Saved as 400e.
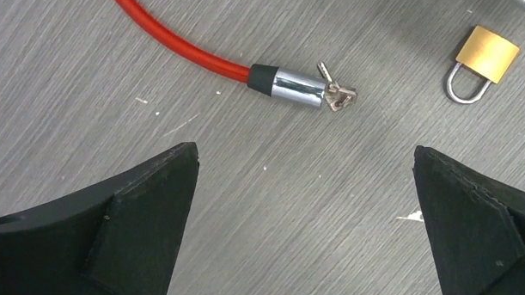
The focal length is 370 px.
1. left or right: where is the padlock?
right
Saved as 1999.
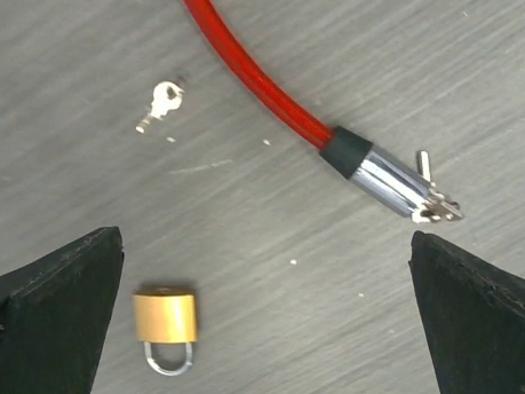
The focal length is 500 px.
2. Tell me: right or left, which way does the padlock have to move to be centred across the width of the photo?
right
